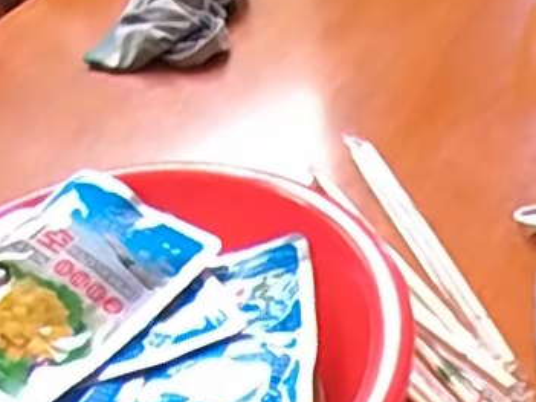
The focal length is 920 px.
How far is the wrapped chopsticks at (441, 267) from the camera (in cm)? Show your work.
Endpoints: (349, 134), (513, 372)
Real span ~ 15.2 cm
Span in the image = sqrt((513 - 349)**2 + (372 - 134)**2) = 289 px
Depth = focal length * real span / span in the image = 920 * 15.2 / 289 = 48.4 cm
